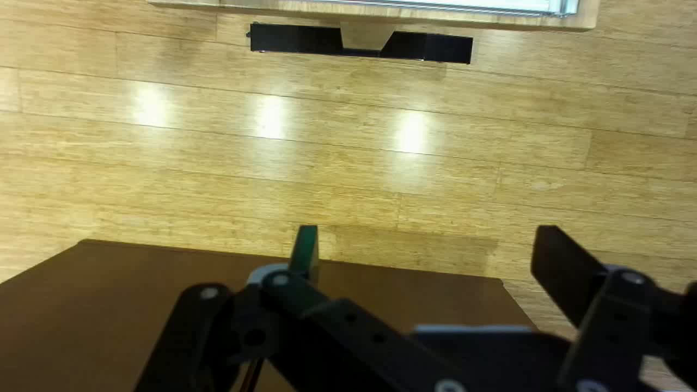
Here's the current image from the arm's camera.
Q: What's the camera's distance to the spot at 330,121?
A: Close to 49.8 inches.
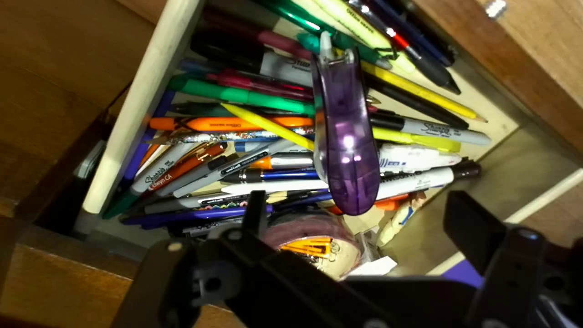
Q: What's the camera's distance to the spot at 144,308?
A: Close to 3.3 inches.
